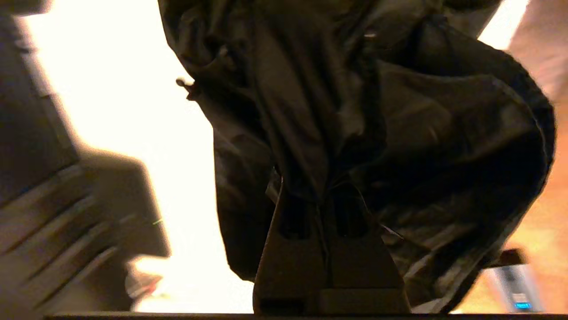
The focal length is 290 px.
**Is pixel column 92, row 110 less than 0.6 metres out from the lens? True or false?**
true

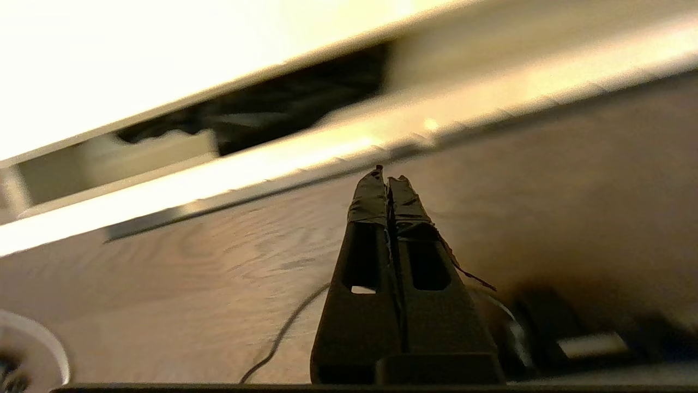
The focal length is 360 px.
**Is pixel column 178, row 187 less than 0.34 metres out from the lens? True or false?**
true

